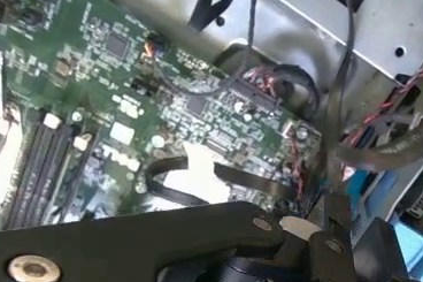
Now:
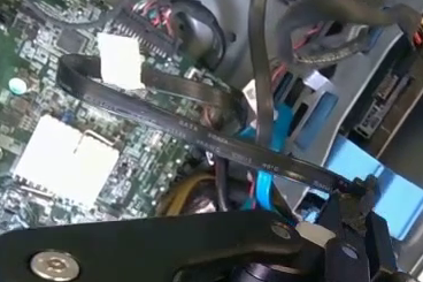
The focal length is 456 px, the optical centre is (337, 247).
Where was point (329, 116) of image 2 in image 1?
[392, 189]
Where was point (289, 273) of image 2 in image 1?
moved
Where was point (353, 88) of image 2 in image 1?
[409, 174]
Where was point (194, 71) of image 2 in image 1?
[291, 124]
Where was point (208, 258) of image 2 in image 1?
on the gripper
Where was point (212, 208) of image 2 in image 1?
hidden
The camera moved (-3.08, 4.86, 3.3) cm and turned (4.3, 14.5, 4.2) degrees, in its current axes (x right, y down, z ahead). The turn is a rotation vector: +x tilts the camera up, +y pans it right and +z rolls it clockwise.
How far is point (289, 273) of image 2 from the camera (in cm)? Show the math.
Match in image 1: it moved, so can't triangulate
Depth ≈ 10.9 cm
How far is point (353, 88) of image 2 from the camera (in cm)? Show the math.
Match in image 1: (409, 174)
Lens distortion: small
Corrected for the turn = (409, 174) rotated by (-4.3, -14.5, -4.2) degrees = (289, 208)
Disparity in y = 208 - 88 = 120 px
Pixels from centre = 208 - 247 = -39 px
Depth = (focal length · move down - pixels from centre · move ahead) / disparity = (456 · 4.86 - (-39) · 3.3) / 120 = (2216.16 - (-128.7)) / 120 = 2344.86 / 120 = 19.5 cm
